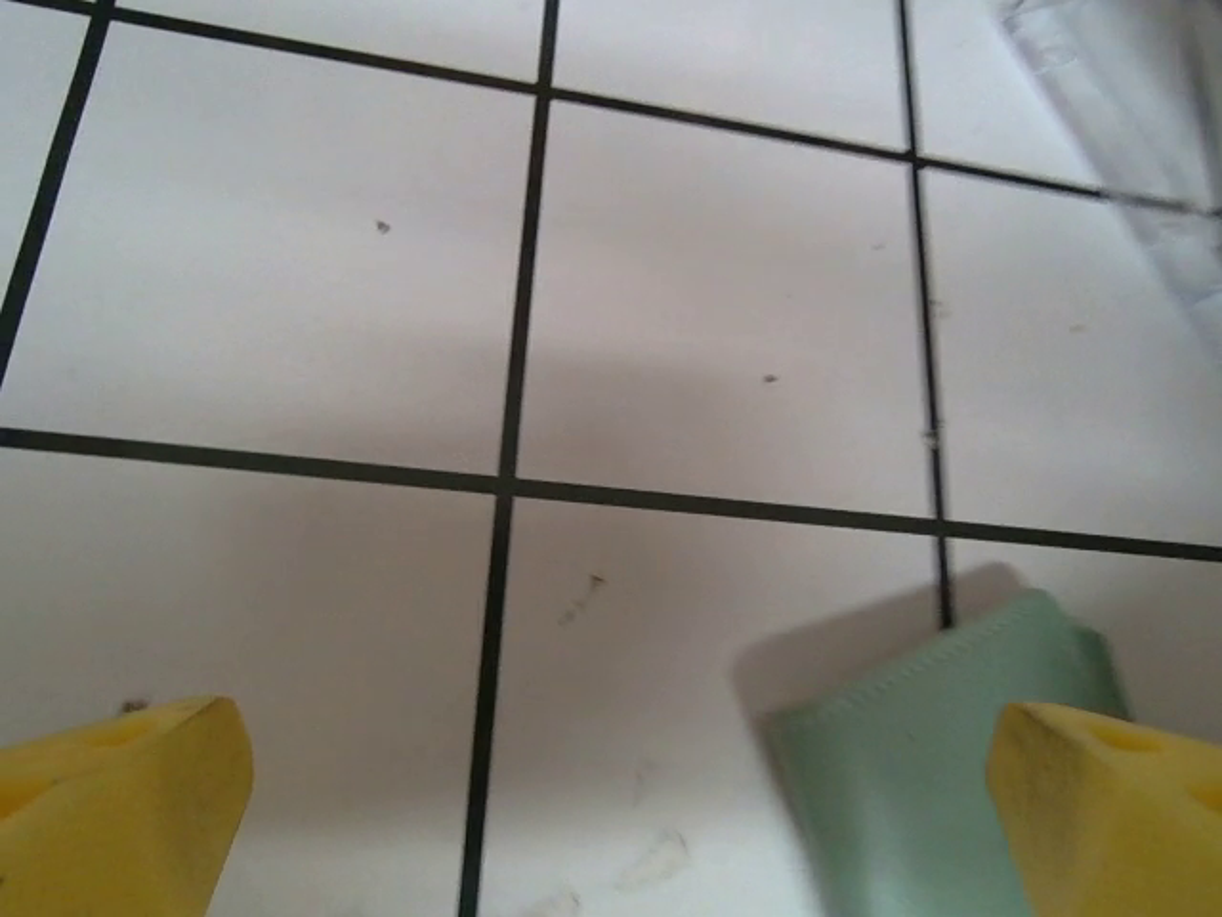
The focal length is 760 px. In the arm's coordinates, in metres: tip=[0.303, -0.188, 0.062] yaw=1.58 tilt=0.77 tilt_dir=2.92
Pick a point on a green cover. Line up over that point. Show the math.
Green cover: at (881, 763)
Spot straight below the gripper: (554, 719)
Error right in the picture ≈ 0.068 m
Error up in the picture ≈ -0.009 m
Picture right, in the arm's axes = (cos(yaw), sin(yaw)) = (cos(1.58), sin(1.58)) = (-0.009, 1.000)
Picture up, in the arm's axes = (-sin(yaw), cos(yaw)) = (-1.000, -0.009)
Move = error right × picture right + error up × picture up = 0.068 × (-0.009, 1.000) + (-0.009) × (-1.000, -0.009) = (0.008, 0.068) m
New position = tip + move = (0.303, -0.188) + (0.008, 0.068) = (0.311, -0.120) m
Distance to move = √(0.008² + 0.068²) = 0.068 m
Lined up before moving (within 0.02 m)? 0.068 ≥ 0.02, so no
